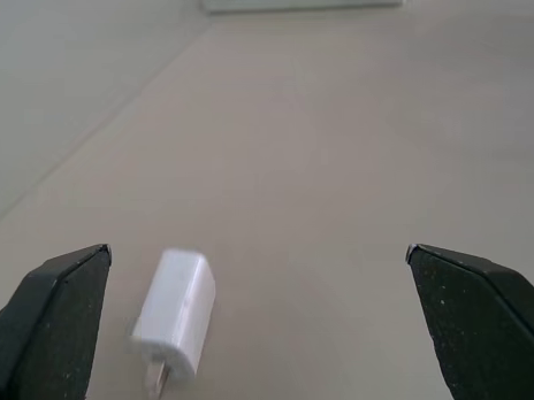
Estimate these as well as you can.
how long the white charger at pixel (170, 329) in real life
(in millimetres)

65

